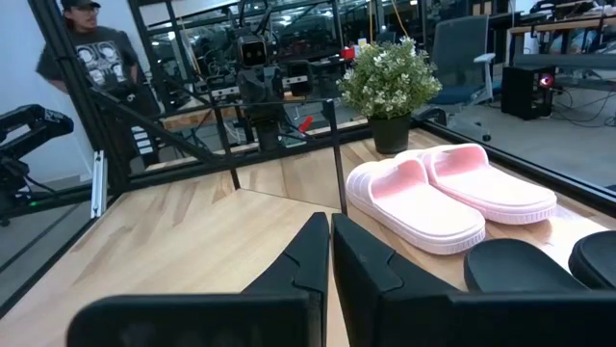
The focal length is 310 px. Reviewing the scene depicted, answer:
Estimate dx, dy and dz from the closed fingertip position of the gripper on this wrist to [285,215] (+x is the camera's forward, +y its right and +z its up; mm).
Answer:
(287, -38, -37)

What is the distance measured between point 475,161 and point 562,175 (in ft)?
0.356

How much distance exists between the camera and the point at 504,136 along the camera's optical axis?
266.6 centimetres

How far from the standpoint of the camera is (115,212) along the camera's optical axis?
2.046 feet

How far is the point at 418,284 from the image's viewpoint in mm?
61

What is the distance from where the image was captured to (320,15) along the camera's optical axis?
4.161m

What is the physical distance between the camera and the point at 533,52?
3090mm

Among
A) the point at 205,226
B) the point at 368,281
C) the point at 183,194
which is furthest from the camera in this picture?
the point at 183,194

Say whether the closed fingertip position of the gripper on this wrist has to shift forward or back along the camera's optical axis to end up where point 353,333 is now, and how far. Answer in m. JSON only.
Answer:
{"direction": "back", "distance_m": 0.031}

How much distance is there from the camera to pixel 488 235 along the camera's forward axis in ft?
1.173

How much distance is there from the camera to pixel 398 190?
43.5 centimetres

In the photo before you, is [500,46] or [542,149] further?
[500,46]

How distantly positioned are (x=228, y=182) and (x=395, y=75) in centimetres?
38.9

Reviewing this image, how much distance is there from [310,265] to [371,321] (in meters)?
0.017

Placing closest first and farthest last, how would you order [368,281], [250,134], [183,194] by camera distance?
[368,281]
[183,194]
[250,134]

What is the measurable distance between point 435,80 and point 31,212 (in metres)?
0.904

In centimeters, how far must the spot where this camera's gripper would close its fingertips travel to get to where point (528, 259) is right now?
25.5

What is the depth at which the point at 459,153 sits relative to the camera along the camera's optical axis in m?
0.455

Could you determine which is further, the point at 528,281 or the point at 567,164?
the point at 567,164

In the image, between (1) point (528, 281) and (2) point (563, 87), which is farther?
(2) point (563, 87)

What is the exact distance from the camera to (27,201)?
0.716 metres

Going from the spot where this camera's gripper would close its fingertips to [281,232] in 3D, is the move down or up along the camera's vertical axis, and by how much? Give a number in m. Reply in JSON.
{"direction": "down", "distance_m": 0.052}

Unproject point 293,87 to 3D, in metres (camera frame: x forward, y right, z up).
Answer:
(0.574, -0.025, 0.153)

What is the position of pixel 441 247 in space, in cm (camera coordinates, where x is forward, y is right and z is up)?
(33.5, 14.4, -8.2)

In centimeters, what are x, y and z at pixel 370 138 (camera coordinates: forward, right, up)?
(76.2, 15.3, 7.9)

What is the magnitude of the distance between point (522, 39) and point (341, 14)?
7.116 ft

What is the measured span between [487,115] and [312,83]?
3.286 m
